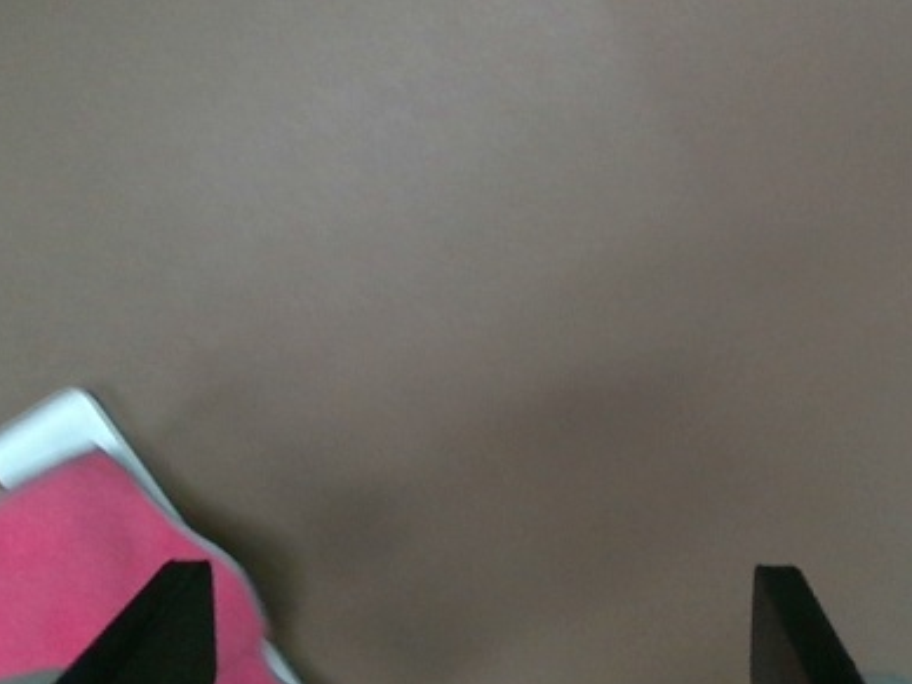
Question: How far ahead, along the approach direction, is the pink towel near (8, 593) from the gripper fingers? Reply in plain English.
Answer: The pink towel lies ahead of the gripper tips, along the gripper axis, by 249 millimetres.

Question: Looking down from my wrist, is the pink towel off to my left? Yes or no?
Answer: Yes

